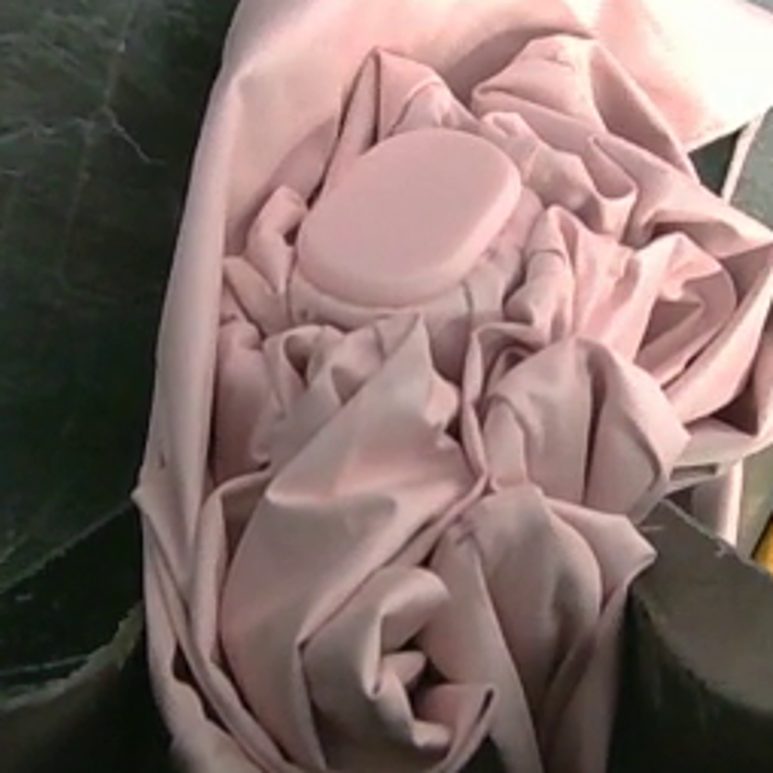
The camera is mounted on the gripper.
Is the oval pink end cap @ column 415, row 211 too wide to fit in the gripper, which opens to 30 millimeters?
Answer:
nope
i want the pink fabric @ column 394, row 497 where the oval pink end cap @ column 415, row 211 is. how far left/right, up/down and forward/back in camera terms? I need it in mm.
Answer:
right 2 millimeters, then up 22 millimeters, then forward 13 millimeters
